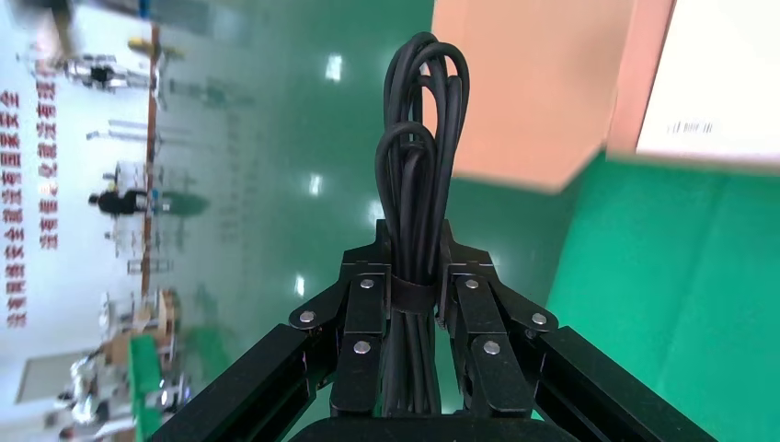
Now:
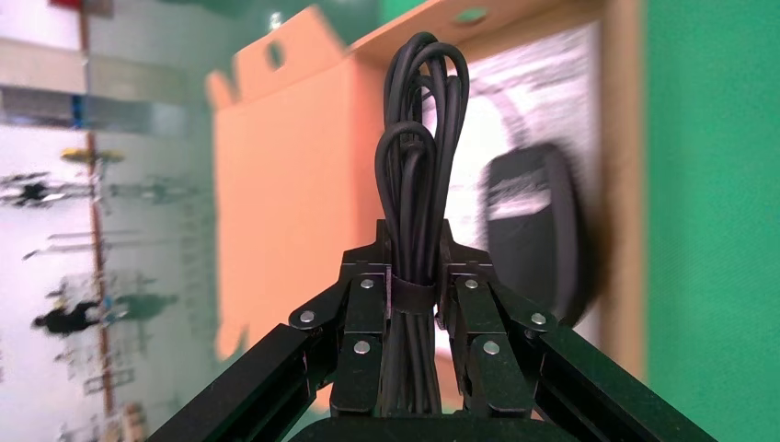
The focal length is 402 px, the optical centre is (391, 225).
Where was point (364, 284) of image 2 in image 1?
on the gripper
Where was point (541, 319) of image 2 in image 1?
on the gripper
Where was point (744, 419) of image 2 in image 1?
out of view
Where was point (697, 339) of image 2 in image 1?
out of view
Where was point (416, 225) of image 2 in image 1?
moved
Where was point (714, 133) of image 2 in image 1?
out of view
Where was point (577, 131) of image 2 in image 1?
out of view
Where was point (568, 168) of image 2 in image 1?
out of view
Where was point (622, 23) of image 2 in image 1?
out of view
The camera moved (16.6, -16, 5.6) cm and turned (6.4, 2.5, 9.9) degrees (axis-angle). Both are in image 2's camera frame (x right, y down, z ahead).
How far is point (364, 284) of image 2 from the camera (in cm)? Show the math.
Same point in image 1: it moves with the camera, so can't triangulate
Estimated depth ≈ 12.3 cm
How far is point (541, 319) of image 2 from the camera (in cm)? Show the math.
Same point in image 1: it moves with the camera, so can't triangulate
Estimated depth ≈ 10.9 cm
